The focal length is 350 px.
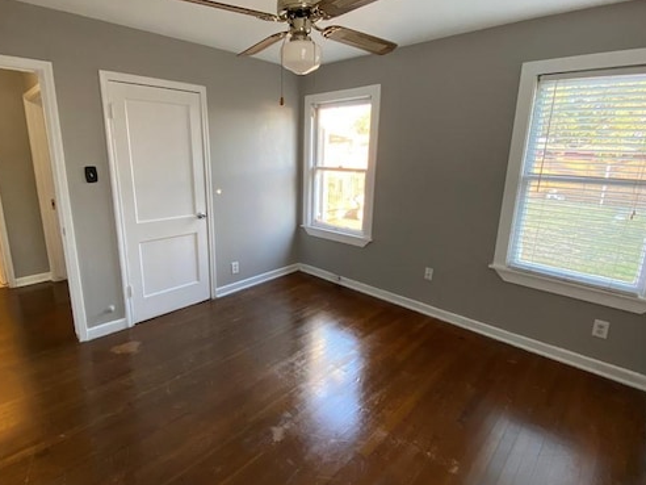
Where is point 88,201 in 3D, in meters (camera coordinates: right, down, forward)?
(-1.80, -0.31, 2.53)

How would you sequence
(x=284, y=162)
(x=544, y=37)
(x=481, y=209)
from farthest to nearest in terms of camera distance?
(x=284, y=162), (x=481, y=209), (x=544, y=37)

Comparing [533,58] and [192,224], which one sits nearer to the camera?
[533,58]

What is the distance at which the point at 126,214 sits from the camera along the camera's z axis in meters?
2.76

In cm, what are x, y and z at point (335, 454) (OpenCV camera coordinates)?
(5, 107, 180)

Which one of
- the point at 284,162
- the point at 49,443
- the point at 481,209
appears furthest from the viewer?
the point at 284,162

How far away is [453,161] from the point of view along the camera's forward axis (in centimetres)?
298

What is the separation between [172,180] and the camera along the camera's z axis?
9.91 ft

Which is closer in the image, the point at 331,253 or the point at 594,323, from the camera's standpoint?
the point at 594,323

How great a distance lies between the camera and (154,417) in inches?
77.1

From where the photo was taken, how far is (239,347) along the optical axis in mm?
2695

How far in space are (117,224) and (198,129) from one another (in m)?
1.11

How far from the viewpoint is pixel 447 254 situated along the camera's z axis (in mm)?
3179

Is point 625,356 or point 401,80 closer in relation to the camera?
point 625,356

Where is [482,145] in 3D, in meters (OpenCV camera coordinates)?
(1.23, -0.77, 2.82)

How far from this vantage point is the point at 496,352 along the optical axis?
9.18 ft

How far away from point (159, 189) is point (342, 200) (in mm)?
1911

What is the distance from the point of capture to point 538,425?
2103 millimetres

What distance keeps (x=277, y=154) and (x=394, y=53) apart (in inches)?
60.3

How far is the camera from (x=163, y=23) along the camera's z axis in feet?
8.00

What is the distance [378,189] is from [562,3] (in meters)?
1.84

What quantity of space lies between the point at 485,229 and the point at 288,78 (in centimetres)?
253

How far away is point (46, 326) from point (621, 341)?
14.3 ft
